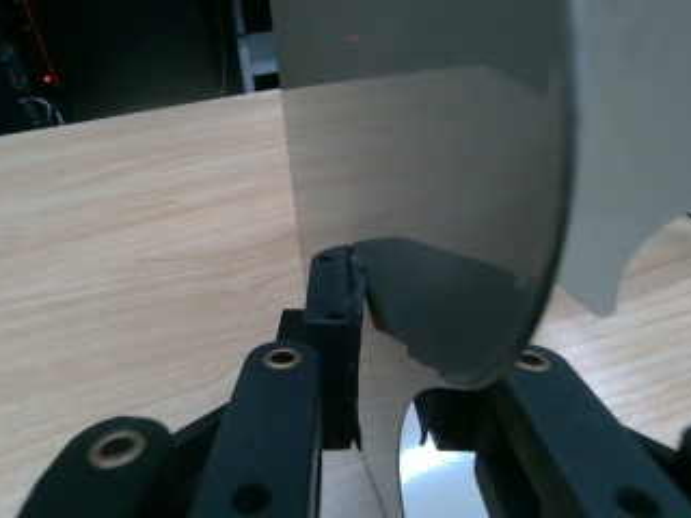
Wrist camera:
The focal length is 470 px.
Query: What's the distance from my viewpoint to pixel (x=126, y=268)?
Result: 25.0 centimeters
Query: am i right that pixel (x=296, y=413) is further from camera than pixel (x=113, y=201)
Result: No
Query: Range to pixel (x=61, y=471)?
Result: 5.2 centimeters
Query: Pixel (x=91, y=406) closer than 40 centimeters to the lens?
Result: Yes
